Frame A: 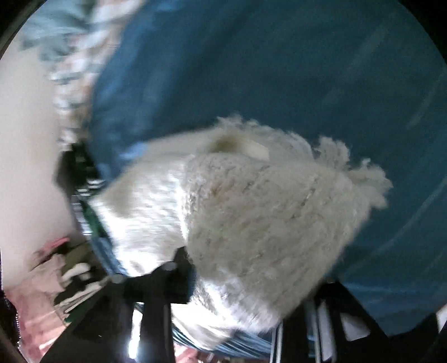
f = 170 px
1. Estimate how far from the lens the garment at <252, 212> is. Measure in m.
around 0.069 meters
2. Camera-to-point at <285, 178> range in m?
around 0.066 meters
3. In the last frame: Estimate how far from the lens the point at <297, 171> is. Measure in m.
around 0.066 meters
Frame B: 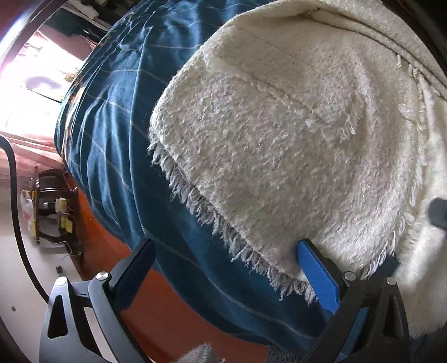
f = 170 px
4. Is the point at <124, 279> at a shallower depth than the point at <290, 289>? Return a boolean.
true
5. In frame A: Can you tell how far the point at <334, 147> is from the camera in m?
around 0.061 meters
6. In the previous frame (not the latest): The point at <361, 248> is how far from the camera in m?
around 0.062 meters
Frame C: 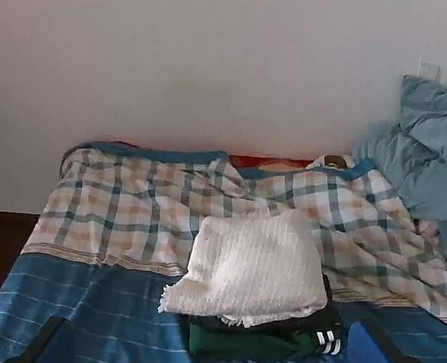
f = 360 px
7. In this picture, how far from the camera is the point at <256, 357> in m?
around 0.686 meters
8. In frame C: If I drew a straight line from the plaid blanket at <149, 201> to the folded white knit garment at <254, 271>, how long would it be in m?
around 0.458 meters
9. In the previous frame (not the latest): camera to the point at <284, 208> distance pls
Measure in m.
around 0.103 meters
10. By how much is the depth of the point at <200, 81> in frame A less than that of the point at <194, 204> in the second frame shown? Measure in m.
0.039 meters
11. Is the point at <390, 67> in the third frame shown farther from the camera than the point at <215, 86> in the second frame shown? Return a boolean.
true
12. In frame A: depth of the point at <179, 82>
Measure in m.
around 0.084 meters
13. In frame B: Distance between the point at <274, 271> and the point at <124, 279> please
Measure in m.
around 0.095 meters
